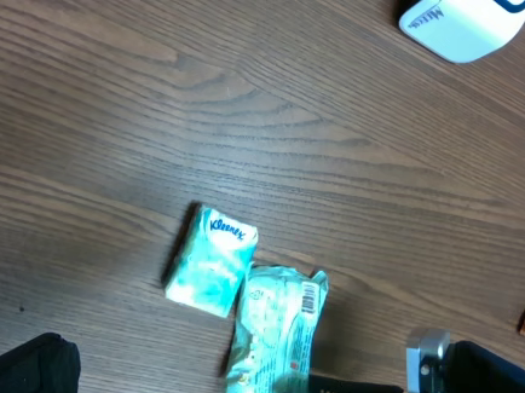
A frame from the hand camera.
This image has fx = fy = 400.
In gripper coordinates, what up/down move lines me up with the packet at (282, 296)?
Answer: 12.8 cm down
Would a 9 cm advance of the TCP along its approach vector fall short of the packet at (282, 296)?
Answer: yes
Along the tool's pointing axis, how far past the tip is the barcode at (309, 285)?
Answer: 20.1 cm
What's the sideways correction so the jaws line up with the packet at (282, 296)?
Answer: 2.1 cm right
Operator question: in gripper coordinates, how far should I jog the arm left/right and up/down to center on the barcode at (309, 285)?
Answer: 4.4 cm right, then 12.5 cm down
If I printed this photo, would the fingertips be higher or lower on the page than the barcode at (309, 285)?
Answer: lower
